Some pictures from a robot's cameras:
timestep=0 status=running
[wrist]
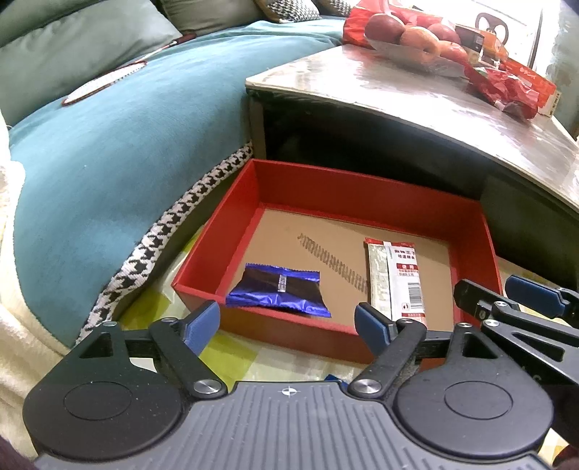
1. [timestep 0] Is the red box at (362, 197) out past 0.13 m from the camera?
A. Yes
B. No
A. Yes
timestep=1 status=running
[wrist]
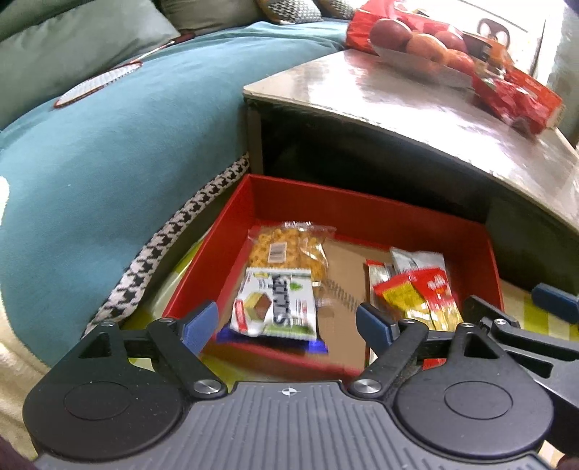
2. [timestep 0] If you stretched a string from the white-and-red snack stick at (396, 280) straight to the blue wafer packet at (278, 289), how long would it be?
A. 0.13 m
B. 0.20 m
A. 0.13 m
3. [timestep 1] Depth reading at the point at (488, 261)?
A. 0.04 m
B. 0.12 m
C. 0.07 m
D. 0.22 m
D. 0.22 m
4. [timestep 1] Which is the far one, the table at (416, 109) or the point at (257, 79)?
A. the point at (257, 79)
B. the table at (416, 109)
A. the point at (257, 79)
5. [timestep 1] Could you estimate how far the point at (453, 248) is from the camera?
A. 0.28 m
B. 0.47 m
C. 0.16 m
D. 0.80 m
A. 0.28 m
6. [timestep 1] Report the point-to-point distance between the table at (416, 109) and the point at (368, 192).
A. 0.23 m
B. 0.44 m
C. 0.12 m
C. 0.12 m
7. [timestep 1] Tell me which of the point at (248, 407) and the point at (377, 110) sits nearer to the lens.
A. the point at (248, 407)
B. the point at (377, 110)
A. the point at (248, 407)
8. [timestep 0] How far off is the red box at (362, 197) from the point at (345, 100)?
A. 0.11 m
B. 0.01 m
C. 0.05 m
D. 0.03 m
A. 0.11 m
